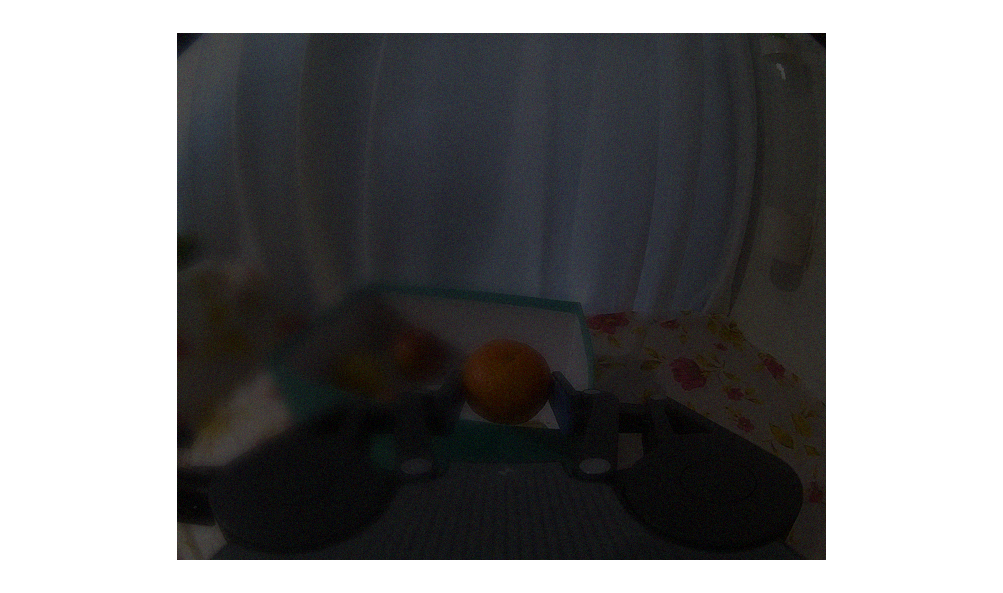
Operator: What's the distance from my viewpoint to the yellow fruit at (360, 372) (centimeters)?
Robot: It's 31.5 centimeters away.
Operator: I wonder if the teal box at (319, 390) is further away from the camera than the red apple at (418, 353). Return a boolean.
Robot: false
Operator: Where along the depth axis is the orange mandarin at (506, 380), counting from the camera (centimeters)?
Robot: Estimated at 11.9 centimeters.
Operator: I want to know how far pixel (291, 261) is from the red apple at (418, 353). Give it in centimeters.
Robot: Estimated: 39.8 centimeters.
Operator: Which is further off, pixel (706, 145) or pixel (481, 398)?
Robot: I think pixel (706, 145).
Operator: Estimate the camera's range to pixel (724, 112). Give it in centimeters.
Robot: 37.5 centimeters from the camera.
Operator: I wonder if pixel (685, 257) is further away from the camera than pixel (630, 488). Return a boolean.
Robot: true
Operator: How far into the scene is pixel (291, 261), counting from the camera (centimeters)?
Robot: Its depth is about 50.9 centimeters.
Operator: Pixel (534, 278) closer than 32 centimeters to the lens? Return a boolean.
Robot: false
